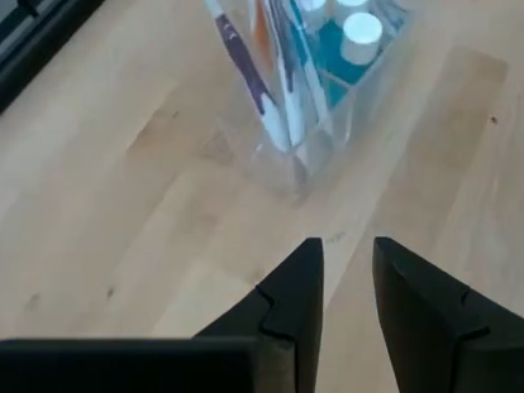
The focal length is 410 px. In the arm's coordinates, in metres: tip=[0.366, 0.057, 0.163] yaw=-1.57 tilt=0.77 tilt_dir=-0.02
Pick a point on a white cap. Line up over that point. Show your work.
White cap: at (362, 28)
Where the gripper would land: (322, 317)
Error right in the picture ≈ 0.022 m
Error up in the picture ≈ 0.144 m
Picture right, in the arm's axes = (cos(yaw), sin(yaw)) = (cos(-1.57), sin(-1.57)) = (0.001, -1.000)
Picture up, in the arm's axes = (-sin(yaw), cos(yaw)) = (1.000, 0.001)
Move = error right × picture right + error up × picture up = 0.022 × (0.001, -1.000) + 0.144 × (1.000, 0.001) = (0.144, -0.022) m
New position = tip + move = (0.366, 0.057) + (0.144, -0.022) = (0.510, 0.035) m
Length of the move = √(0.144² + (-0.022)²) = 0.146 m
Lined up to begin with (within 0.02 m)? 0.146 ≥ 0.02, so no
